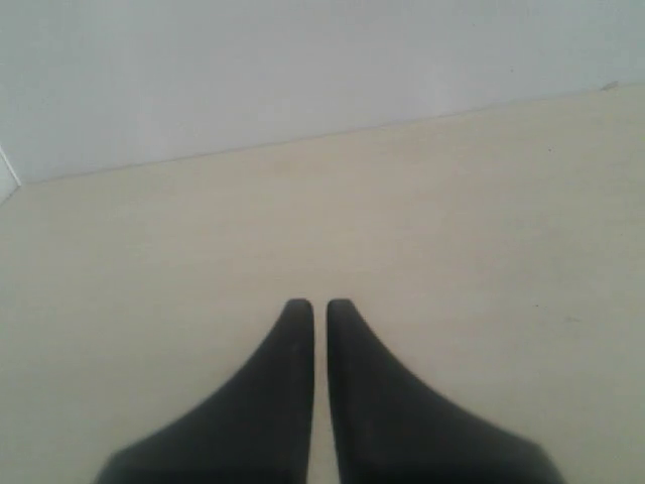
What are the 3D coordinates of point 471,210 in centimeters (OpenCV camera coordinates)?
(13.8, -0.9, 45.4)

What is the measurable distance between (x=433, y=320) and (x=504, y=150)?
26.4cm

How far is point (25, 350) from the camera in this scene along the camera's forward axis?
385 mm

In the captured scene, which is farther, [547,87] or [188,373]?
[547,87]

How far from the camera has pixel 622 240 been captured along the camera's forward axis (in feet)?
1.288

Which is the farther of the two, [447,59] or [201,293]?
[447,59]

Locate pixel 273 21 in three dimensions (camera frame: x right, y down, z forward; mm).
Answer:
(-51, -215, 541)

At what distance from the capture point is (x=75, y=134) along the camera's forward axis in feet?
1.961

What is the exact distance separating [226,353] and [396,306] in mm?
128

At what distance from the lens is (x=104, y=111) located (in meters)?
0.584

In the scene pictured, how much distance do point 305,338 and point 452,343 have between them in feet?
0.850

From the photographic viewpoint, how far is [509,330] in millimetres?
335

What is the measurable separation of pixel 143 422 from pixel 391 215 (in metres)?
0.267

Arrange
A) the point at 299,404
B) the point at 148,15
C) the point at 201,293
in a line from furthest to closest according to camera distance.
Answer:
the point at 148,15 > the point at 201,293 > the point at 299,404

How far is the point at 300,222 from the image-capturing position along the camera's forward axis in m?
0.478

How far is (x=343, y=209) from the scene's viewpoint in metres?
0.487

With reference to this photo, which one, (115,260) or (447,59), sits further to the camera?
(447,59)

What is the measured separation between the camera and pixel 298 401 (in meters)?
0.072

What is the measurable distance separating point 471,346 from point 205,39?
0.421 m

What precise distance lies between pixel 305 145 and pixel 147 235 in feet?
0.740

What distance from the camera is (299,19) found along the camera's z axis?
1.775ft

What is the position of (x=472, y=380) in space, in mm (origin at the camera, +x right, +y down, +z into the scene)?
(93, 99, 307)

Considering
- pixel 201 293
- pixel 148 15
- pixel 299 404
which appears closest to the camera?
pixel 299 404
